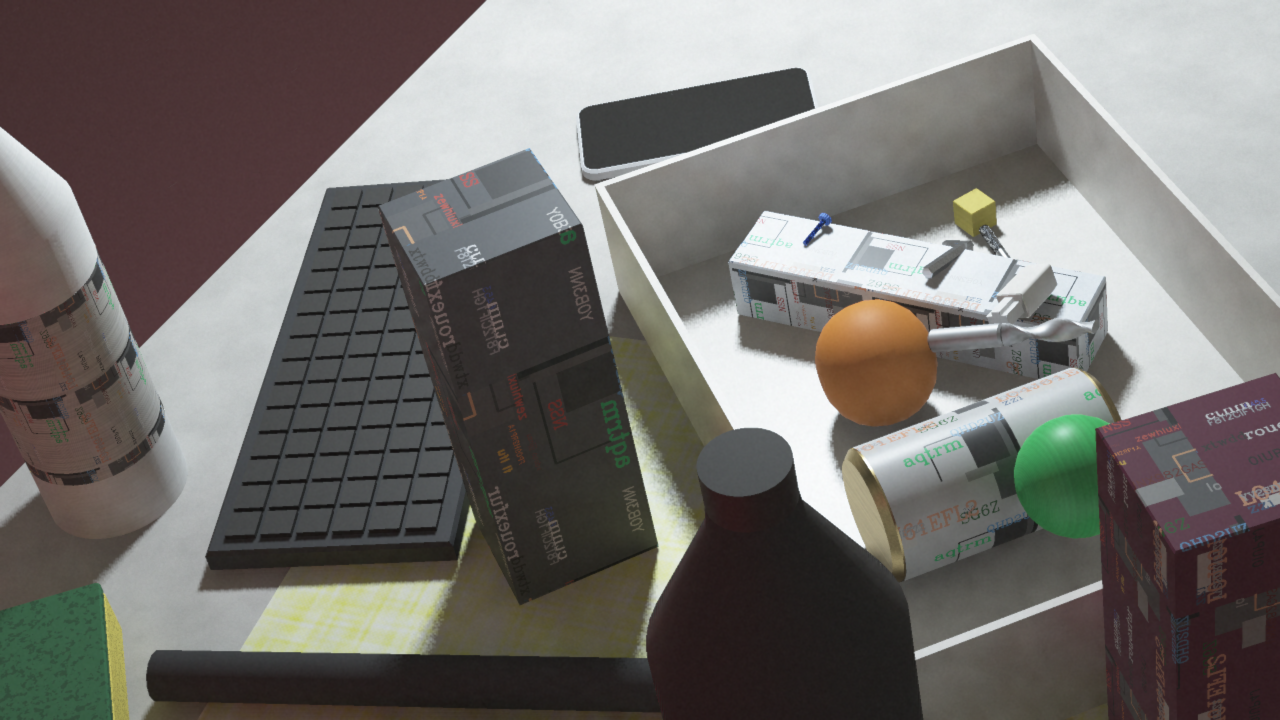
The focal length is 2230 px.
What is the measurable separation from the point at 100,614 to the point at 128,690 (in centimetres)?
4.1

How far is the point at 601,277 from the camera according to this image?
1.261m

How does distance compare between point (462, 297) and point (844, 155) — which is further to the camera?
point (844, 155)

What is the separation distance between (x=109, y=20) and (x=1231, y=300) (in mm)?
2176

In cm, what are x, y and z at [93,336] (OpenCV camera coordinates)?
(-26.9, -1.2, 109.8)

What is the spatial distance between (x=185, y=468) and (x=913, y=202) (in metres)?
0.428

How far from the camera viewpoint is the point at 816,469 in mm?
1115

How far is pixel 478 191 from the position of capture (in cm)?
99.3

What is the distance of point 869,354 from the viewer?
1.088m

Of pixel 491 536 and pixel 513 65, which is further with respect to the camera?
pixel 513 65

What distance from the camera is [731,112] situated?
134.4 centimetres

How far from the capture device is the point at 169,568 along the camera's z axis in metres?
1.145

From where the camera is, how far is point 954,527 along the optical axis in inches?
39.90

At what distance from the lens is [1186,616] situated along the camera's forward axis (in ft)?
2.612

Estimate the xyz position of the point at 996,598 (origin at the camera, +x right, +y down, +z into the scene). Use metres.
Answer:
(0.165, 0.110, 1.033)

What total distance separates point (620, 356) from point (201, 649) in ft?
0.898

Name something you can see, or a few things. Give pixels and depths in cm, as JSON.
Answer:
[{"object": "ball", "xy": [1061, 476], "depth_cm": 96.6}, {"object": "keyboard", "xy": [344, 417], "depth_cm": 118.3}]
